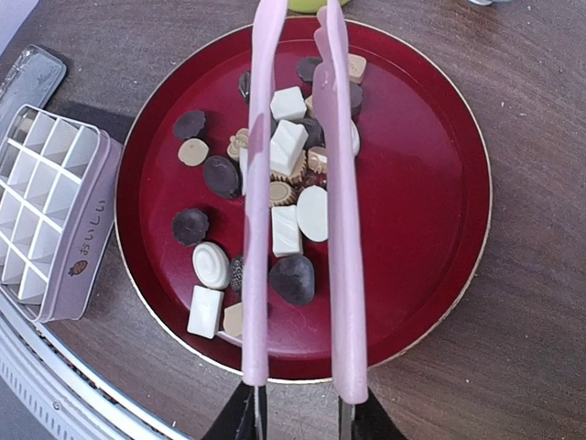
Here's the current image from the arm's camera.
the red plate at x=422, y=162 fingertip range - 20cm
the divided tray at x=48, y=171 offset from fingertips - left 25cm, then up 3cm, then forward 17cm
gripper line-up move for the chocolate at x=221, y=171 - left 6cm, then up 3cm
gripper advance to level with the chocolate at x=221, y=171 - 16cm
